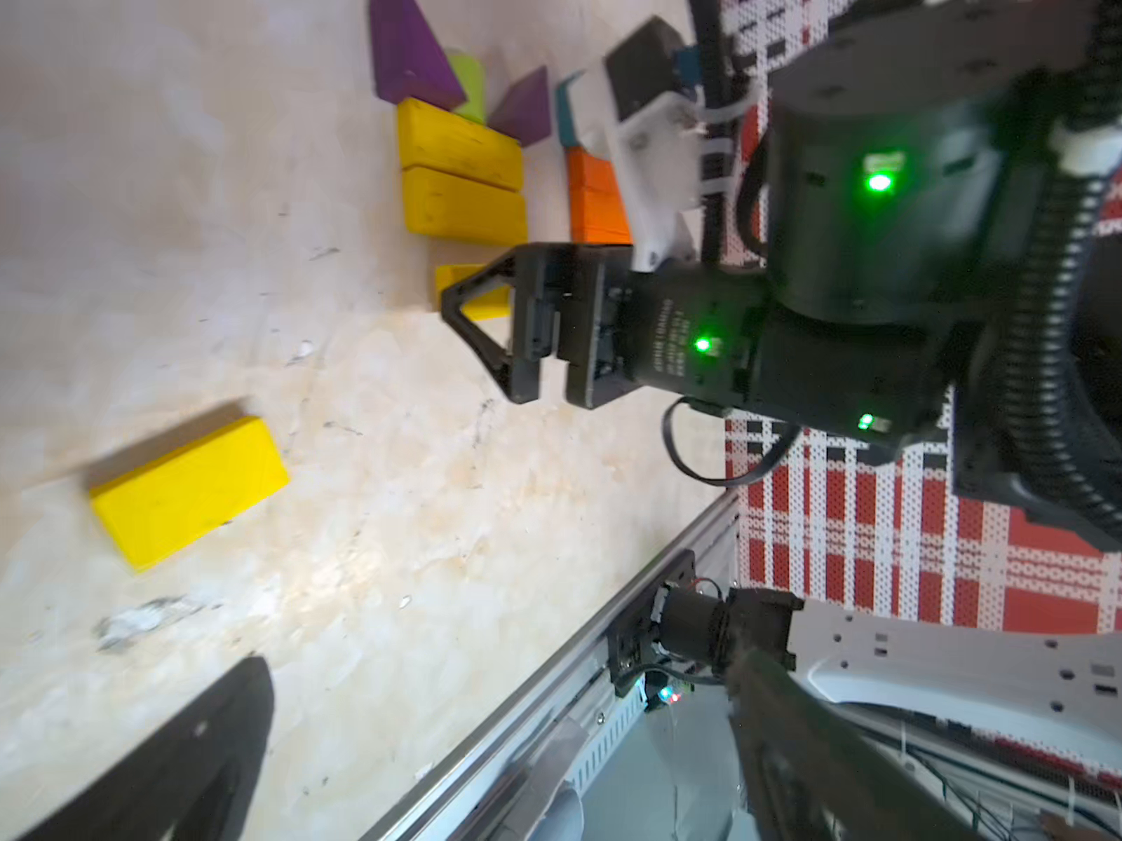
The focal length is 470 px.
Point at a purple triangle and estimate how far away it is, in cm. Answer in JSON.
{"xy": [411, 68], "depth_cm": 22.9}
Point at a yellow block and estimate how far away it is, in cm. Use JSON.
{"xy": [181, 495], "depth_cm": 17.5}
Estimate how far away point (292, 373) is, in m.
0.216
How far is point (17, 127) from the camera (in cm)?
14.9
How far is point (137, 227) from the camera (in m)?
0.172
